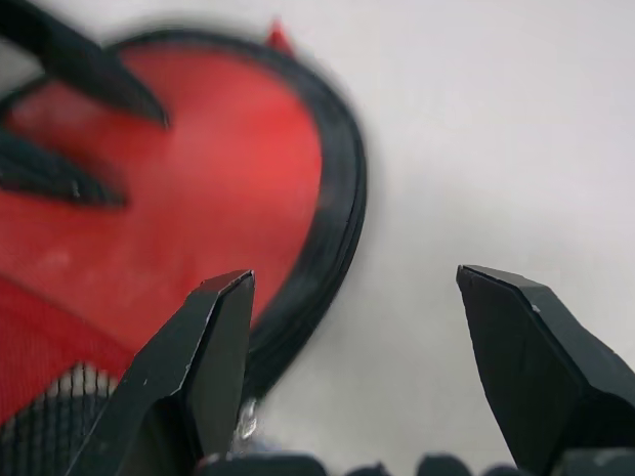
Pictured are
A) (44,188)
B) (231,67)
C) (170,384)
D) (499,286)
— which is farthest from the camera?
(231,67)

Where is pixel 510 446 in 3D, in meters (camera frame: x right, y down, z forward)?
(0.035, 0.038, 0.074)

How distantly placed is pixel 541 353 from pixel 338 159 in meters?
0.132

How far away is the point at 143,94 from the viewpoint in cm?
17.5

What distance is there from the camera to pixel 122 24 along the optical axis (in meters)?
0.228

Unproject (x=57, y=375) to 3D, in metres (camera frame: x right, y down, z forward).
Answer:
(-0.090, 0.048, 0.136)

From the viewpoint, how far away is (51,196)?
5.65 inches

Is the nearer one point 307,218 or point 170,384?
point 170,384

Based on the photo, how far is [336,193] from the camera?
0.175m

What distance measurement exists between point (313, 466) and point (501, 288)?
5.2cm

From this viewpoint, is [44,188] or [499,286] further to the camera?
[44,188]

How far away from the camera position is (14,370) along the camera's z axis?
5.32 inches

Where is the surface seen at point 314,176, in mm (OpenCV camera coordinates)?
(-1, -27, 180)

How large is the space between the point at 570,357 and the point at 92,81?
0.187 metres

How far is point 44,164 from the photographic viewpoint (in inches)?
5.52

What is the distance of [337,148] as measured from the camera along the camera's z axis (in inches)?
7.36

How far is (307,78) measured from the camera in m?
0.208

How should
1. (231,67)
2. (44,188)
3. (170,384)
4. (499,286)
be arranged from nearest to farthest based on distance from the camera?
(170,384)
(499,286)
(44,188)
(231,67)

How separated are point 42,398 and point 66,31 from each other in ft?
0.452

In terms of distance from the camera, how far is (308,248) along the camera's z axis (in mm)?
164

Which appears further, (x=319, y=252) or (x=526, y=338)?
(x=319, y=252)

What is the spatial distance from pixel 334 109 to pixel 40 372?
0.539 ft
